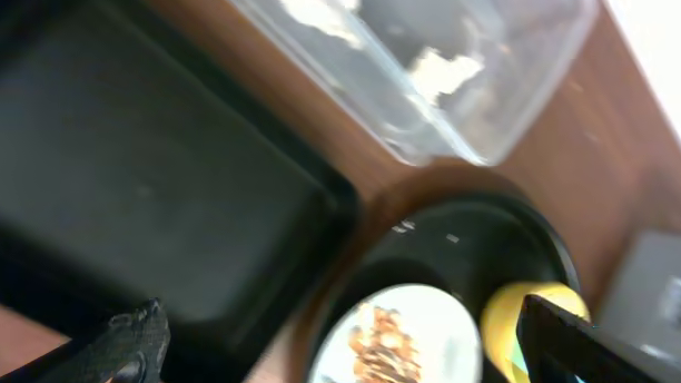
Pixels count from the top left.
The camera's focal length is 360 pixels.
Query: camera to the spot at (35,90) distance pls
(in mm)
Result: Approx. 232mm.
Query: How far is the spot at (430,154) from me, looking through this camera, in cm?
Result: Approx. 35.7cm.
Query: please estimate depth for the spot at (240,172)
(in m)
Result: Approx. 0.286m.
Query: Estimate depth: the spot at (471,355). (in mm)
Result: Approx. 371mm.
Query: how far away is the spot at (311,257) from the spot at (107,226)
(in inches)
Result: Approx. 5.9in.
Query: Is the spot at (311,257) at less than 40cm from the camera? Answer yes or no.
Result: Yes.
